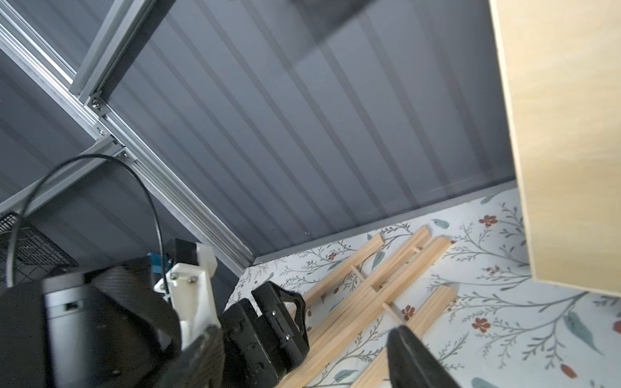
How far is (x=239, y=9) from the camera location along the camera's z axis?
1.119 feet

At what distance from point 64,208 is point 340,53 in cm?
49.5

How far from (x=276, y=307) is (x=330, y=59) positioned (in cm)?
28.4

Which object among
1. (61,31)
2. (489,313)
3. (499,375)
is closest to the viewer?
(499,375)

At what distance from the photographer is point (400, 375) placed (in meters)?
0.07

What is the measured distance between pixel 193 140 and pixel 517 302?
20.23 inches

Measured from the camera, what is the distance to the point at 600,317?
0.725 ft

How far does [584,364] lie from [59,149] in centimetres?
72.0

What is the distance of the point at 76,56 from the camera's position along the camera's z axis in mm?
457

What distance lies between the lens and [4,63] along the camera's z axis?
43.3 cm

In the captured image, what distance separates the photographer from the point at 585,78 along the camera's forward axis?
15.4 centimetres

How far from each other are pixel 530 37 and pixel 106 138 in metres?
0.62

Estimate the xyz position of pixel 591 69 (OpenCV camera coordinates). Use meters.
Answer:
(0.159, -0.066, 0.151)

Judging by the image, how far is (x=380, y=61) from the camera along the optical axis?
332 millimetres

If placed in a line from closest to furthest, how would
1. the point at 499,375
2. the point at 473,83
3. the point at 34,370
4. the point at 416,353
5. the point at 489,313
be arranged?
the point at 416,353 < the point at 34,370 < the point at 499,375 < the point at 489,313 < the point at 473,83

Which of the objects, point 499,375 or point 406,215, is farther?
point 406,215

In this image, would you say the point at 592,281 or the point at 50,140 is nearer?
the point at 592,281

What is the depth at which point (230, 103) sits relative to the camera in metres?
0.43

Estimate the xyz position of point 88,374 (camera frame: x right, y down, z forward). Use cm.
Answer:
(-9.9, 7.5, 12.1)

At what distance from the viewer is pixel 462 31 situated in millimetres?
291

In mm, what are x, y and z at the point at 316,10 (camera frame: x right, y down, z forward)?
(7, -206, 318)

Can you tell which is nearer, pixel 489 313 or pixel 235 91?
pixel 489 313

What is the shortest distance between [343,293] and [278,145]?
0.793 feet
